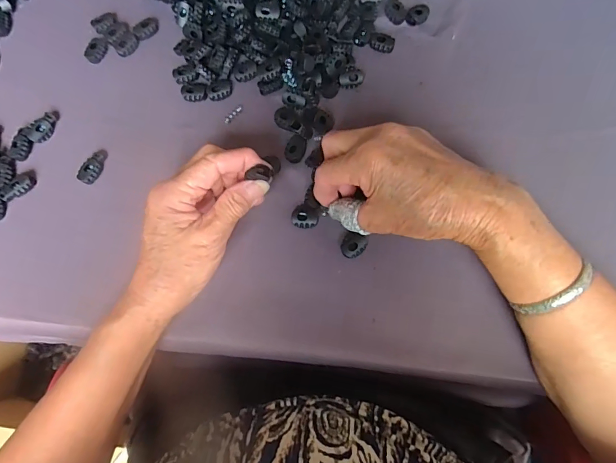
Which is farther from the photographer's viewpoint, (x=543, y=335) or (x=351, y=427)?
(x=351, y=427)

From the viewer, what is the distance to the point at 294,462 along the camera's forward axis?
0.271 meters

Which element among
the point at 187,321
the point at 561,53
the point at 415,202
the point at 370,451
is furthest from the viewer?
the point at 561,53

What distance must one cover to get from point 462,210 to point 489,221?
0.017 meters

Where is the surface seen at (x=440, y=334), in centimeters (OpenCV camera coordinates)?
(9.9, 7.7, 29.9)

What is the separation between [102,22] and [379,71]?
0.885 feet

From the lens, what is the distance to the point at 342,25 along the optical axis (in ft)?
1.197

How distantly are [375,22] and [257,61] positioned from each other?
0.116m

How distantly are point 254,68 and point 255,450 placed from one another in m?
0.312

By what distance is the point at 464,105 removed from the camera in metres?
0.351

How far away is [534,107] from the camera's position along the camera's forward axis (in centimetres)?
34.2

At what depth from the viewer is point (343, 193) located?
1.031 ft

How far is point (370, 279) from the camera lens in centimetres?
31.7

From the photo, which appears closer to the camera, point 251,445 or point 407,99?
point 251,445

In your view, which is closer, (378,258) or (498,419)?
(378,258)

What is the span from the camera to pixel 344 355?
1.008 ft

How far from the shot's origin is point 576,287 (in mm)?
239

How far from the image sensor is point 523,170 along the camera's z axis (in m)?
0.326

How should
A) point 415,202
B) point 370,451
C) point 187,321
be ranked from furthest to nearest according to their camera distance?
1. point 187,321
2. point 370,451
3. point 415,202

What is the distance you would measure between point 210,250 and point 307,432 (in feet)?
0.487

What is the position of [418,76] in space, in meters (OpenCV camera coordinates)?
(0.101, -0.142, 0.361)

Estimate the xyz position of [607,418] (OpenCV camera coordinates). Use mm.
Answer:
(186, 115, 246)

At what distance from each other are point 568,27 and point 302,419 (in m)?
0.408
